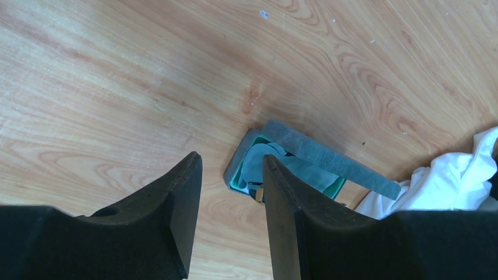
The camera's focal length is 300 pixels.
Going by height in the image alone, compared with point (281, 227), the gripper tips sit higher.
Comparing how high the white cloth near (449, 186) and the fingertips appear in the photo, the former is lower.
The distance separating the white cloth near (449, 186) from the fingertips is 45 centimetres.
